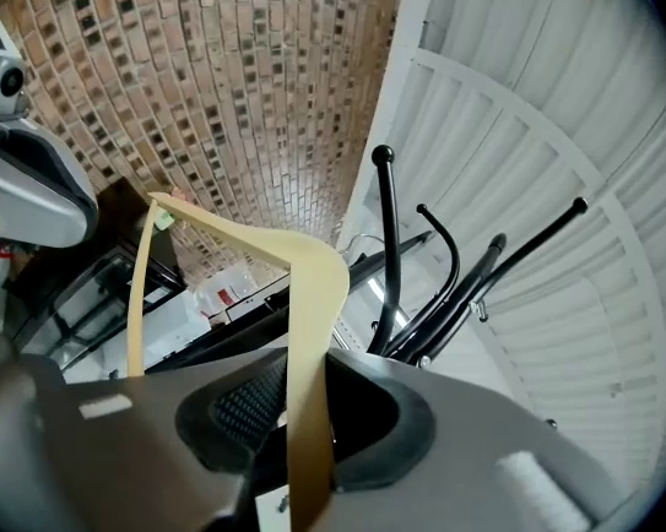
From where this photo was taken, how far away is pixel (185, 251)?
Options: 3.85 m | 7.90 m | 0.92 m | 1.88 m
0.92 m
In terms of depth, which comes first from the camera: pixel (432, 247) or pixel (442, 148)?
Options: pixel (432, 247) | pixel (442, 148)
pixel (442, 148)
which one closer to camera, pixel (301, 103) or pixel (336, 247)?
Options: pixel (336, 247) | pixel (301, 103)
pixel (301, 103)
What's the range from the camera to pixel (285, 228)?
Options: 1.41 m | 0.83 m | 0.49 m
1.41 m
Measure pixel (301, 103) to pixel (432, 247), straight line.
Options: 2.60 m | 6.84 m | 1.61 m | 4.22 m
1.61 m
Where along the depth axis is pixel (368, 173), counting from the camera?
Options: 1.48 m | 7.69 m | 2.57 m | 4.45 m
1.48 m
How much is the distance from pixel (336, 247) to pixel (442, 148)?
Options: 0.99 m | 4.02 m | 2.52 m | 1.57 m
1.57 m
